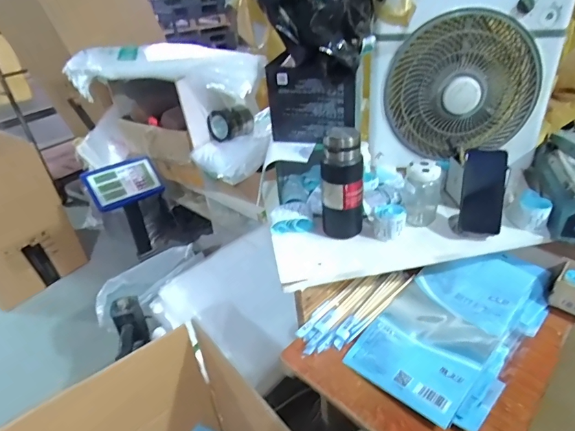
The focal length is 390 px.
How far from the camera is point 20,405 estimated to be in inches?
45.82

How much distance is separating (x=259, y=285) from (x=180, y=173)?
692 millimetres

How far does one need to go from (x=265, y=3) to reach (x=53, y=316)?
1347 mm

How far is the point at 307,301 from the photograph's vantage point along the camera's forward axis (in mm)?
710

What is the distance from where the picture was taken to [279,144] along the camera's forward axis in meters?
0.786

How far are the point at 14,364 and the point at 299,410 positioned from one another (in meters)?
0.877

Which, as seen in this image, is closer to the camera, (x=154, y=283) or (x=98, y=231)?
(x=154, y=283)

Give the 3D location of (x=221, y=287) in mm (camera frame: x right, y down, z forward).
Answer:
(-176, 196, 1069)

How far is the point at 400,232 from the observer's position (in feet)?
2.462

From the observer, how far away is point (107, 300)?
114.9cm

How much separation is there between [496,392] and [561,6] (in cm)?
70.3

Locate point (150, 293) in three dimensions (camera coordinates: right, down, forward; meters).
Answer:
(-0.405, 0.232, 1.192)

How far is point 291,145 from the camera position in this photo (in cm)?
78.4

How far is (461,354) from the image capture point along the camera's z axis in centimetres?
64.5

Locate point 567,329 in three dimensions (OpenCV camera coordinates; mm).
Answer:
(511, 209, 670)

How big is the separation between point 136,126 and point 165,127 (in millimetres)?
118

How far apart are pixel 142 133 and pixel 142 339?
762mm

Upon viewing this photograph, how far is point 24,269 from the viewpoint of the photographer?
1.591m

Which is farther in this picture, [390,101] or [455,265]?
[390,101]

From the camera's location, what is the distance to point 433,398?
0.579 metres

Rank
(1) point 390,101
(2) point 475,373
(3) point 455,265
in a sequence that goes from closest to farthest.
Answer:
(2) point 475,373, (3) point 455,265, (1) point 390,101

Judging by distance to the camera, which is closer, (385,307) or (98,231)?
(385,307)

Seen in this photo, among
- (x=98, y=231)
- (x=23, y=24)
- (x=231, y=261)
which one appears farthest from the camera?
(x=98, y=231)
